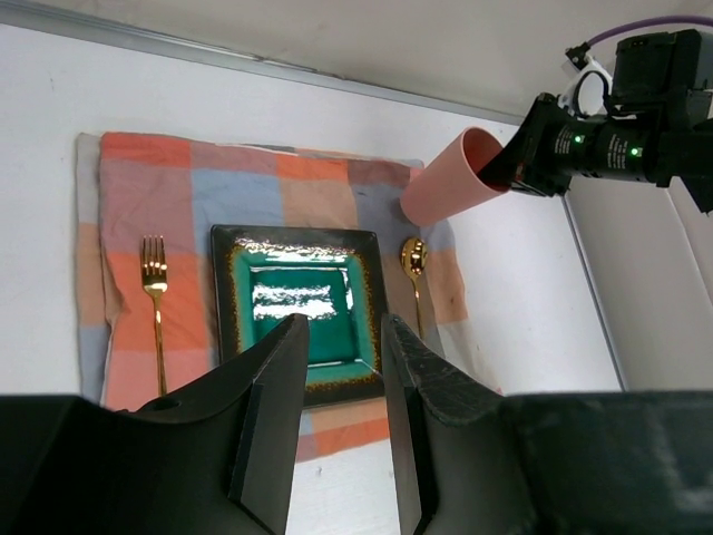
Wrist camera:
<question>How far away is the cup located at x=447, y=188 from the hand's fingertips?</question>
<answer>16.1 inches</answer>
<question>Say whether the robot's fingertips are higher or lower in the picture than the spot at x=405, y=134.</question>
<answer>lower</answer>
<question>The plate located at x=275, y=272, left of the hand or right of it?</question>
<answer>left</answer>
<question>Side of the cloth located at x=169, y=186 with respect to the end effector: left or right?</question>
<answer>left</answer>
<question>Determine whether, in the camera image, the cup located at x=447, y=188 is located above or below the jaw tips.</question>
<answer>above</answer>
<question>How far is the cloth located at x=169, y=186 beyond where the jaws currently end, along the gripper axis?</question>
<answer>11.4 inches</answer>
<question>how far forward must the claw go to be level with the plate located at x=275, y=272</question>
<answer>9.3 inches</answer>
